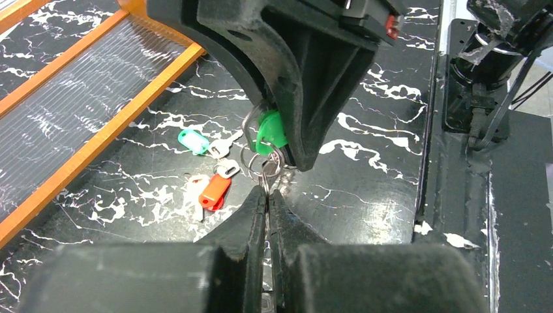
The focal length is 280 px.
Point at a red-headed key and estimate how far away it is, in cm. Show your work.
Position in the image: (214, 192)
Opposite edges: (203, 207), (223, 178)
Size in the image = √((223 − 203)² + (207 − 178)²) = 35 px
True size ≈ 4.0 cm
Depth = focal length × true size ÷ size in the image = 280 × 4.0 ÷ 35 = 32.0 cm
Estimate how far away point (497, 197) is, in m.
0.294
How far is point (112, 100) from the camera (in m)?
0.399
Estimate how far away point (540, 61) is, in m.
0.365
